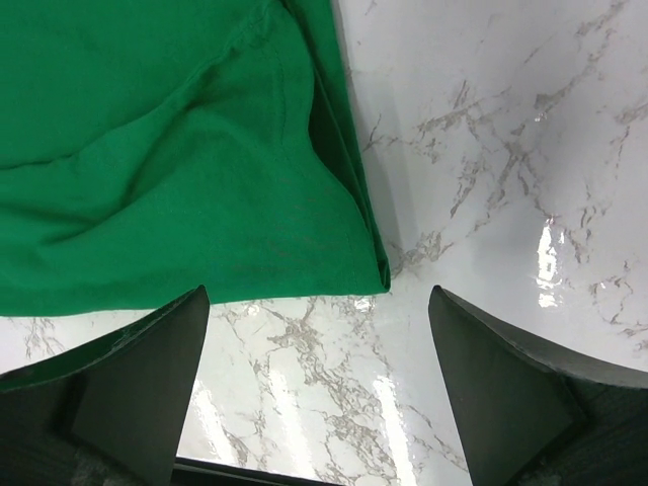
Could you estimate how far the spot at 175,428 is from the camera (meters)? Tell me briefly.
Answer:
From the viewpoint of this photo, the spot at 175,428 is 0.117 m away.
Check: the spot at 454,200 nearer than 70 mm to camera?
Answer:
nope
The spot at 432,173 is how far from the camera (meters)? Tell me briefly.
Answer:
The distance from the camera to the spot at 432,173 is 0.167 m.
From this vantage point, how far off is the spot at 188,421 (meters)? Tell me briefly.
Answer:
The spot at 188,421 has a depth from the camera of 0.298 m.
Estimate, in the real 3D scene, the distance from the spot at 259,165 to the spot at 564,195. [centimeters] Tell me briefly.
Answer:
The 3D distance between the spot at 259,165 and the spot at 564,195 comes to 13.1 cm.
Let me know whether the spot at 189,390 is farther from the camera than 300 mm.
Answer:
nope
